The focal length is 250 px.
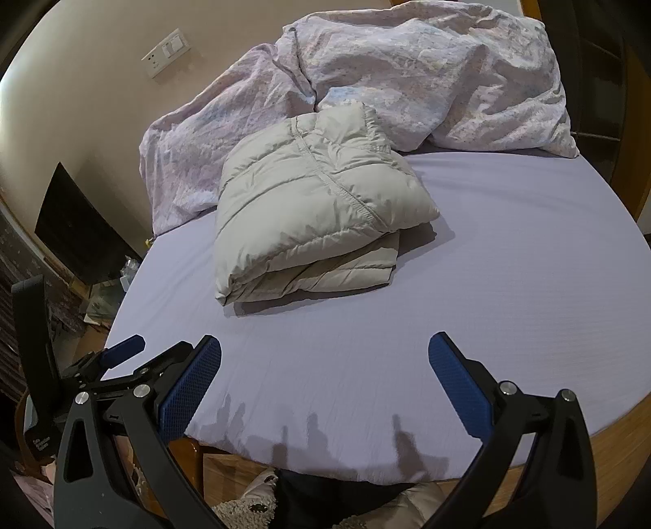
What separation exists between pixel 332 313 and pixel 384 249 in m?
0.100

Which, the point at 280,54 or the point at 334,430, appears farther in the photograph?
the point at 280,54

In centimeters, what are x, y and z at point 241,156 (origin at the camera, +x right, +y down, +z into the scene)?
(-13.6, -17.8, 37.3)

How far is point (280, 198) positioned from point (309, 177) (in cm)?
4.6

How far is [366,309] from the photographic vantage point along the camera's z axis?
0.938 feet

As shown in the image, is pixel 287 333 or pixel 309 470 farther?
pixel 287 333

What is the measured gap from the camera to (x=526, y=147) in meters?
0.343

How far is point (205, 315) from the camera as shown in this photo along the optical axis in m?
0.368

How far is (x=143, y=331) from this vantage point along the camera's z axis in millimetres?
395

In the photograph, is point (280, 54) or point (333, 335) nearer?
point (333, 335)

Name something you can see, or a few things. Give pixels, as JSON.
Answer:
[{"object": "wall socket plate", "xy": [167, 53]}]

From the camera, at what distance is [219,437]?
0.233m

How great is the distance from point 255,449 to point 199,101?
2.226 feet

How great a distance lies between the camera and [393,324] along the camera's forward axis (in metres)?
0.263

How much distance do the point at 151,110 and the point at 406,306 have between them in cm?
88.0

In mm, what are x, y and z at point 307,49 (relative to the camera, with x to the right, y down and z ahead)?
(-35, -445, 378)

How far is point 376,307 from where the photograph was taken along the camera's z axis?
28.5cm

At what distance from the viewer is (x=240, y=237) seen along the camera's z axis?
29.0 cm
